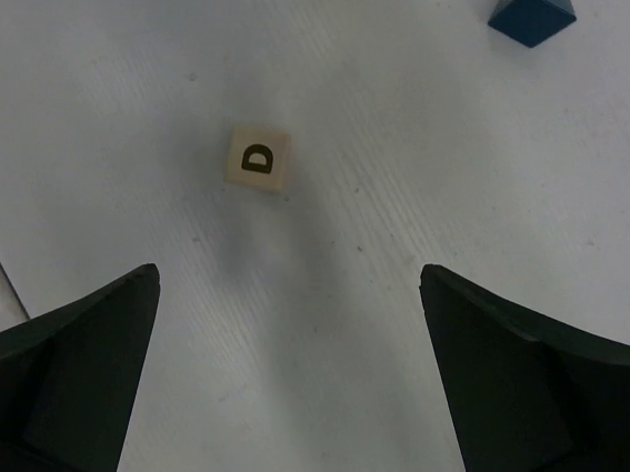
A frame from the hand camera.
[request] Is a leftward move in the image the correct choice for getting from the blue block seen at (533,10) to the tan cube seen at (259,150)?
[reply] yes
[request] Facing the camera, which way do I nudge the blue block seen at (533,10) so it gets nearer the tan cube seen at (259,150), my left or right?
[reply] right
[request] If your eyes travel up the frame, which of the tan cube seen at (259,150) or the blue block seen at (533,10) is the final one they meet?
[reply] the blue block
